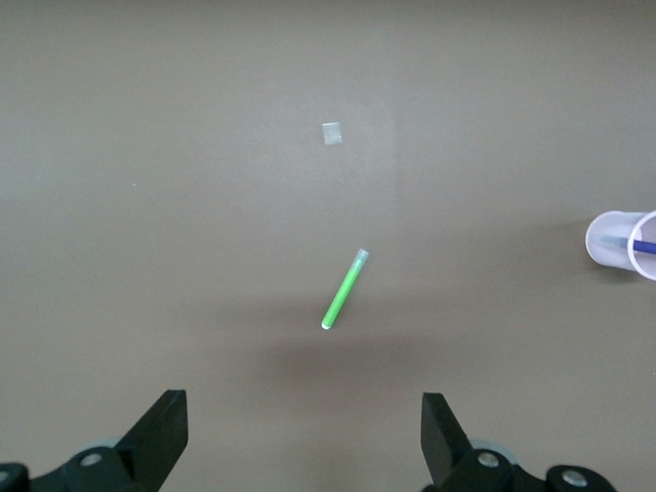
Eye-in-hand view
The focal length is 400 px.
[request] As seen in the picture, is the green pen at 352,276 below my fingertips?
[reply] no
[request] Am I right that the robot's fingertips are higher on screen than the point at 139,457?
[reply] yes
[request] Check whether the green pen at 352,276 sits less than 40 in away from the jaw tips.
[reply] yes
